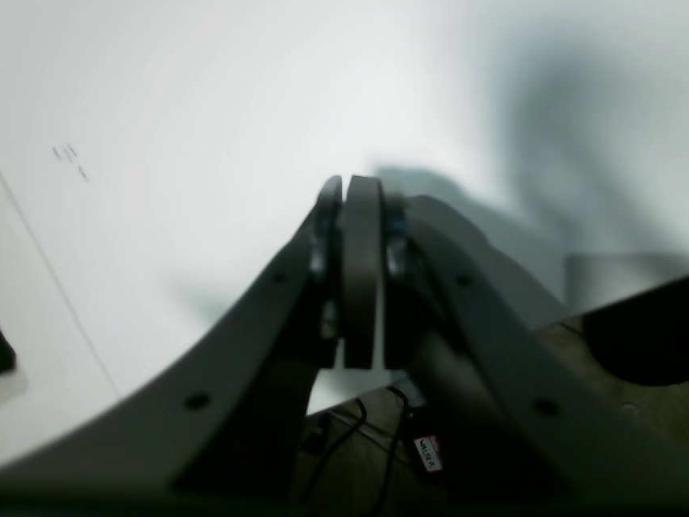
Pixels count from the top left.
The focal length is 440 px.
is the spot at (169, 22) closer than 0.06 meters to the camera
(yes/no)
no

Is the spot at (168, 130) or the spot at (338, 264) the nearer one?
The closer one is the spot at (338, 264).

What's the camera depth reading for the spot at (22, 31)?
The camera is 0.164 meters from the spot at (22, 31).

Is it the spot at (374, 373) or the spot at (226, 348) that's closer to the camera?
The spot at (226, 348), it seems.

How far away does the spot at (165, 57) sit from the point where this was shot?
The camera is 0.148 meters from the spot at (165, 57).

